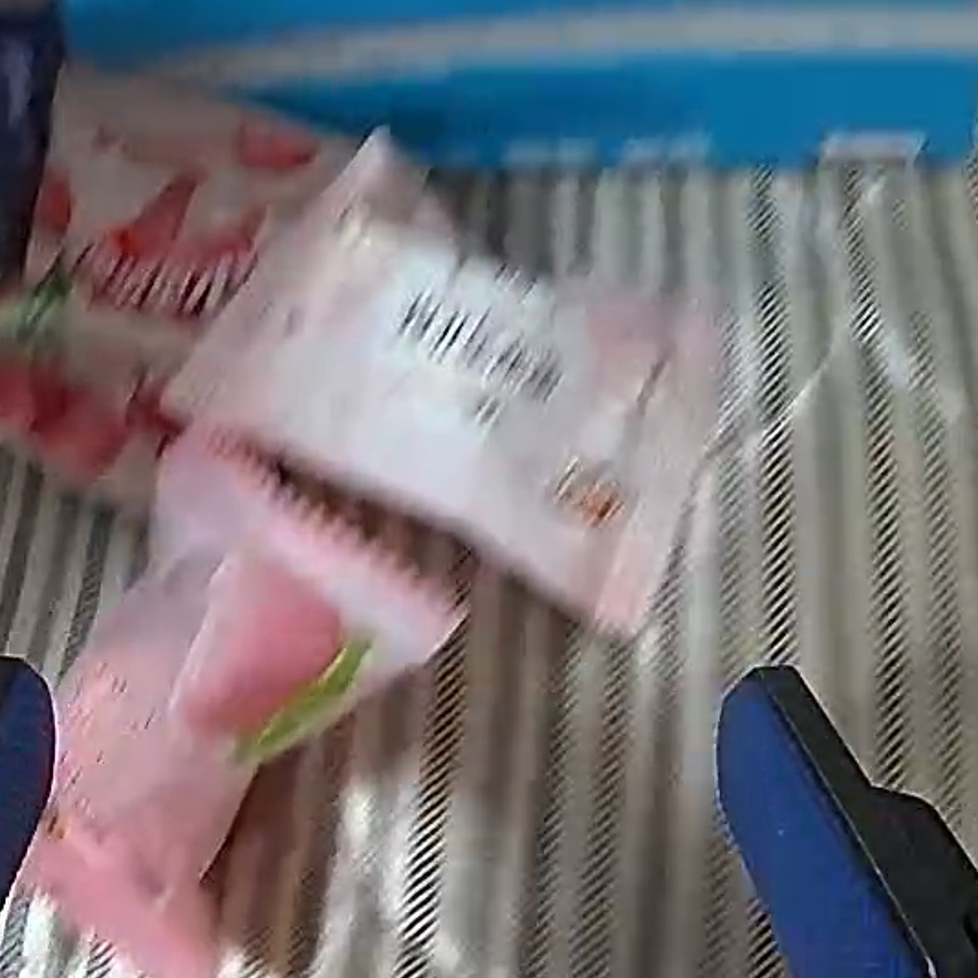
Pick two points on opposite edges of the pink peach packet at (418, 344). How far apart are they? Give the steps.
Real size ≈ 7.4 cm
Endpoints: (260, 266), (693, 482)
Apparent size = √((693 - 260)² + (482 - 266)²) = 484 px
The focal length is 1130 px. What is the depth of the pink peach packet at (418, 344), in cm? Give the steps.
Depth = focal length × real size / apparent size = 1130 × 7.4 / 484 = 17.3 cm
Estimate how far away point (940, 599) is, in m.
0.15
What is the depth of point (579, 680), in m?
0.16
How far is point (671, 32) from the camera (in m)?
0.17
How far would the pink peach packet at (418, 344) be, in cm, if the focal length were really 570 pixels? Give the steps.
Depth = focal length × real size / apparent size = 570 × 7.4 / 484 = 8.7 cm
